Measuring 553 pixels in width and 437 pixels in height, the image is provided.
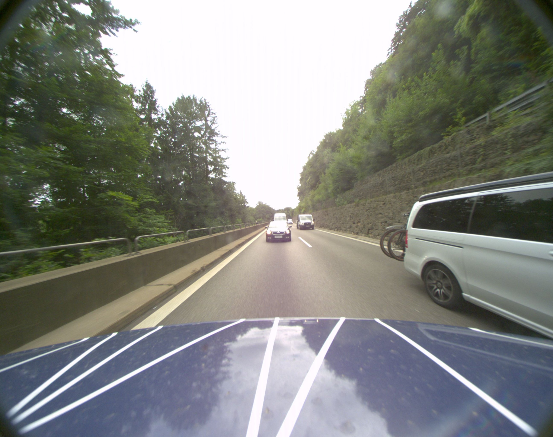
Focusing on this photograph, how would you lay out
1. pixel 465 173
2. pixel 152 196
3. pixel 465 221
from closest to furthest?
pixel 465 221
pixel 465 173
pixel 152 196

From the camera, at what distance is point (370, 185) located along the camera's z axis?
56.4ft

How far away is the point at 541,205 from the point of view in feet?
7.66

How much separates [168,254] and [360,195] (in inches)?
714

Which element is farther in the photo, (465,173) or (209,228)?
(209,228)

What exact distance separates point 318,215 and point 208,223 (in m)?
18.0

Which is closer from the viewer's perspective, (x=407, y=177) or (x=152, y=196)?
(x=407, y=177)

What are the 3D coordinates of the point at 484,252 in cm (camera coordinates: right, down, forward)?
(245, 38, 230)

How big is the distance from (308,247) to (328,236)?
607 cm

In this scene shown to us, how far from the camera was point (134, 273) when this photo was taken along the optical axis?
4112 millimetres

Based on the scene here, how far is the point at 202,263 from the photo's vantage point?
712 centimetres

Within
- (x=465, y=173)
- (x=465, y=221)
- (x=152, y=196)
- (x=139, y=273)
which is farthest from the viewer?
(x=152, y=196)

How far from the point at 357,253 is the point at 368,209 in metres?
7.15

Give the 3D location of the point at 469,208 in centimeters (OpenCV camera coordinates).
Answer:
(279, -17, 282)

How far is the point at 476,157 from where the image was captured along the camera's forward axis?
788 centimetres

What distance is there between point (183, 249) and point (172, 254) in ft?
2.04

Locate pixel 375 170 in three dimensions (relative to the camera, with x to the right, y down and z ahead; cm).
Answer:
(881, -450, 1749)

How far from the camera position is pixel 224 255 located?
334 inches

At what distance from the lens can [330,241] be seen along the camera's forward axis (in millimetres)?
13019

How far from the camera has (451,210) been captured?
120 inches

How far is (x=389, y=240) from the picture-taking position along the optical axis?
449 cm

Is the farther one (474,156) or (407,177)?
(407,177)

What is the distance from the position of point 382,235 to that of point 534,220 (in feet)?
7.64
